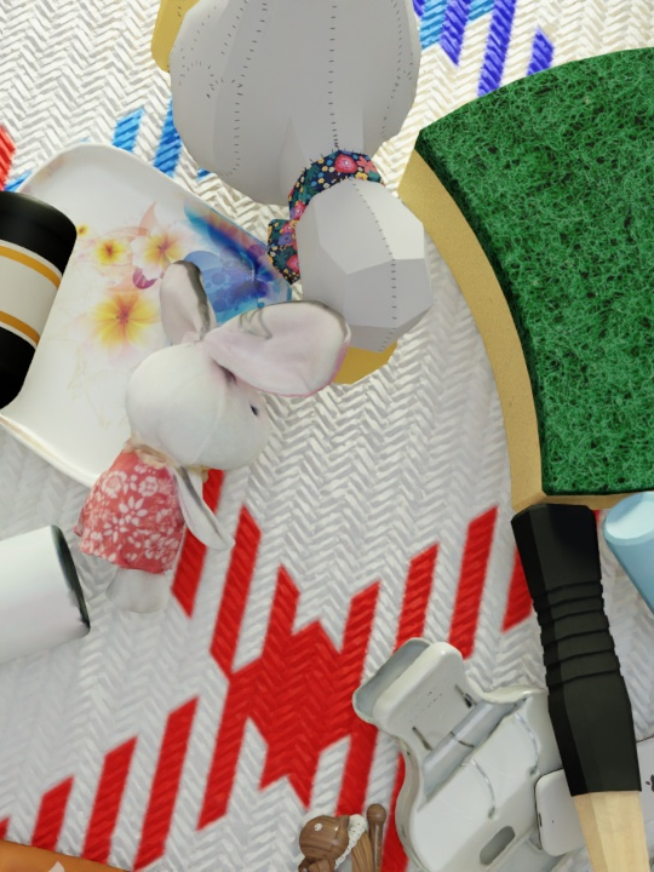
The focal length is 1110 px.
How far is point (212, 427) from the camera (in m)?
0.557
